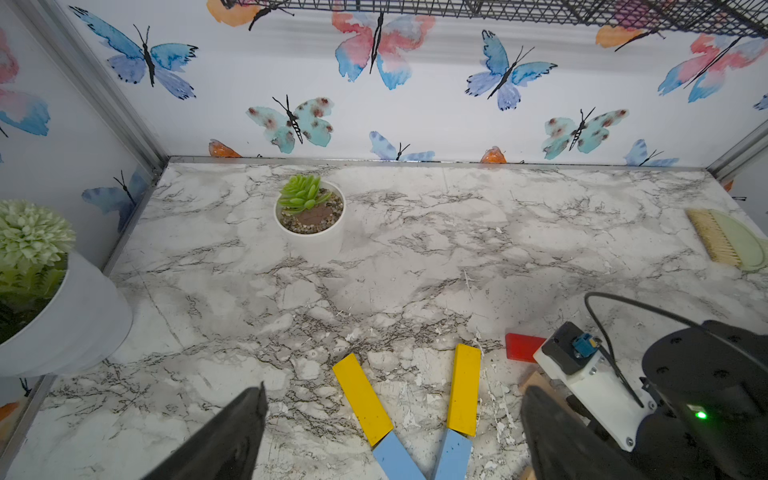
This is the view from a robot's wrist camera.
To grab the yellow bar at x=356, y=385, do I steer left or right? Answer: Left.
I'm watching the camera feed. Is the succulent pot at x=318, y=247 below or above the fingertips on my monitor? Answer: In the image, the succulent pot at x=318, y=247 is above the fingertips.
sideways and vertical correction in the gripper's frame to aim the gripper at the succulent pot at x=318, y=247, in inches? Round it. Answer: Left: 4 inches and down: 3 inches.
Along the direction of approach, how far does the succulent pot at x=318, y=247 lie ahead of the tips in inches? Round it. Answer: 10 inches.
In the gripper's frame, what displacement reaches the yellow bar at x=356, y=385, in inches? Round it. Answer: Left: 1 inch, down: 8 inches and forward: 6 inches.
